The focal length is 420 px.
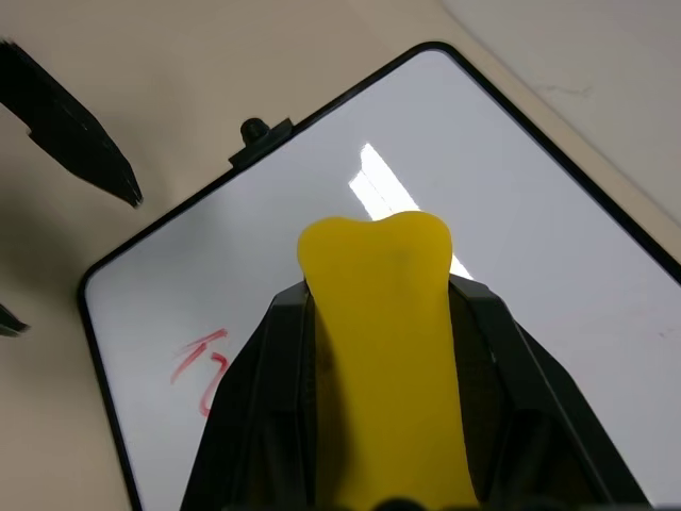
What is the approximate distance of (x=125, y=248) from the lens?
18.7 centimetres

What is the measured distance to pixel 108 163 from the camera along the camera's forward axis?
0.155 meters

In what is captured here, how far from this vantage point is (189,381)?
6.34 inches

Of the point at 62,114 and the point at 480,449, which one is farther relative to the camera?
the point at 62,114

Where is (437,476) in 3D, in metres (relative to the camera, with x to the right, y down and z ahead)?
(0.019, 0.041, 0.078)

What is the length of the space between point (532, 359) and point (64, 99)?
0.551 feet

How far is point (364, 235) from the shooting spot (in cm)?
9.8

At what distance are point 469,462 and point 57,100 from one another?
168 millimetres

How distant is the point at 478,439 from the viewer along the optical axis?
0.236ft

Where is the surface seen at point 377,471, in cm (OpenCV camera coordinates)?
(0.8, 4.1, 7.9)

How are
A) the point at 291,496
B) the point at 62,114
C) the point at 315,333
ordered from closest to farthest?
the point at 291,496 → the point at 315,333 → the point at 62,114

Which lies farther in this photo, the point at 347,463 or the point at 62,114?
the point at 62,114

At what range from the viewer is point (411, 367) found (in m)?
0.085

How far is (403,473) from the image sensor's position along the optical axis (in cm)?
7.8

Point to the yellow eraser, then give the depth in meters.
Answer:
(385, 341), 0.088 meters

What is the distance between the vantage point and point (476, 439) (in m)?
0.073
